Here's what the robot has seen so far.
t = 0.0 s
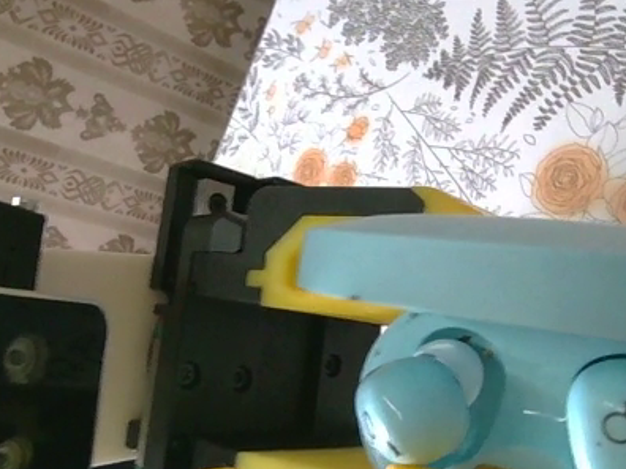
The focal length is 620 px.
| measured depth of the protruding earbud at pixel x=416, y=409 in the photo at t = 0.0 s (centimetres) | 8.8 |
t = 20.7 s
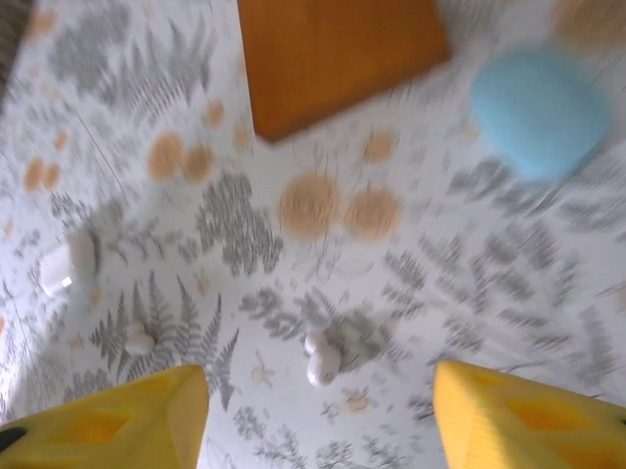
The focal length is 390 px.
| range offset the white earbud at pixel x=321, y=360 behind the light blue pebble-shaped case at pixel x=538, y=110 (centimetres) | 4.3 |
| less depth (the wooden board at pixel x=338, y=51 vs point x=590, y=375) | point x=590, y=375 |
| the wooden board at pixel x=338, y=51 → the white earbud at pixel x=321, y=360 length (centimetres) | 17.1 |
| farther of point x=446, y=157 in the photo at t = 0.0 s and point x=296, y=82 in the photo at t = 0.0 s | point x=296, y=82 in the photo at t = 0.0 s |
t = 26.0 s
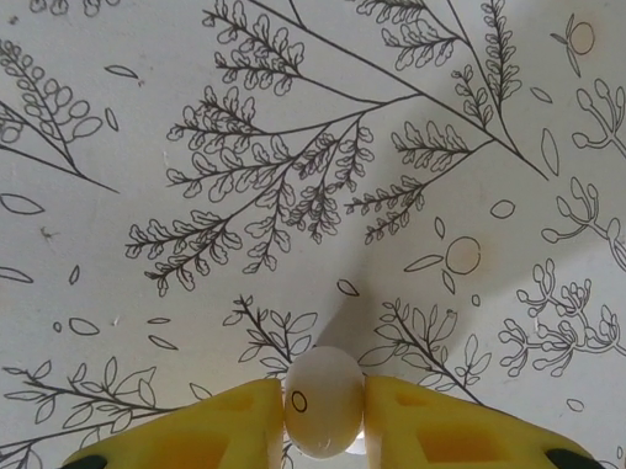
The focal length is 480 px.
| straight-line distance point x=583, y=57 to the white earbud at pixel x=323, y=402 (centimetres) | 9.3 |
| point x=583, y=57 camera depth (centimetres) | 10.5 |
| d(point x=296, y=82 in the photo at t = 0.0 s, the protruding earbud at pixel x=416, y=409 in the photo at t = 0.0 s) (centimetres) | 47.7 |
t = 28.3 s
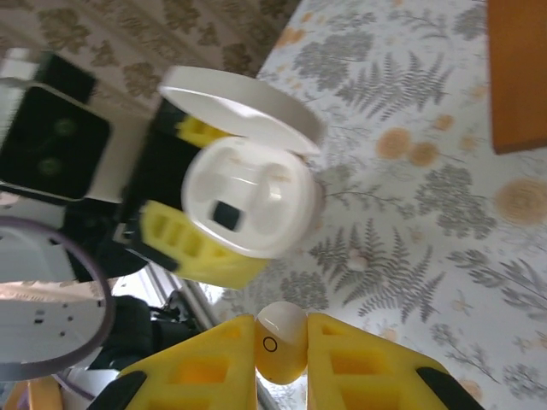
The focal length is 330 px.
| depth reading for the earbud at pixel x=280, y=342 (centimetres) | 8.4 |
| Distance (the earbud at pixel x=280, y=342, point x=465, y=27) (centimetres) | 43.1 |
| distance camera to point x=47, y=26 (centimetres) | 51.2 |
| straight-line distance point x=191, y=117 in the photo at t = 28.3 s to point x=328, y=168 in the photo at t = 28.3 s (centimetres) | 30.4 |
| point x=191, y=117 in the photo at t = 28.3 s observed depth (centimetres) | 15.7 |
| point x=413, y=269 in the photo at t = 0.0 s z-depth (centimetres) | 8.1 |
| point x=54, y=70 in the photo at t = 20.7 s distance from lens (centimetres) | 44.4 |
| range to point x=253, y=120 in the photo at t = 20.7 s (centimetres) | 24.5 |
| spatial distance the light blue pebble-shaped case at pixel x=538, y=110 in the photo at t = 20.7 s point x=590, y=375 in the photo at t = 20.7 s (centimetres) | 10.7 |
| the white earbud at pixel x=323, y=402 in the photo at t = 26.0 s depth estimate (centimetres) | 8.8 |
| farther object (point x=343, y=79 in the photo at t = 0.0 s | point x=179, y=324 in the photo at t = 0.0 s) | point x=343, y=79 in the photo at t = 0.0 s |
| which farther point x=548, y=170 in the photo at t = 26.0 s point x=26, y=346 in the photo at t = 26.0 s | point x=548, y=170 in the photo at t = 26.0 s |
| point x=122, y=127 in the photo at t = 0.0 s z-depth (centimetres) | 62.9 |
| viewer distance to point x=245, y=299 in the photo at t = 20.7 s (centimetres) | 24.6 |
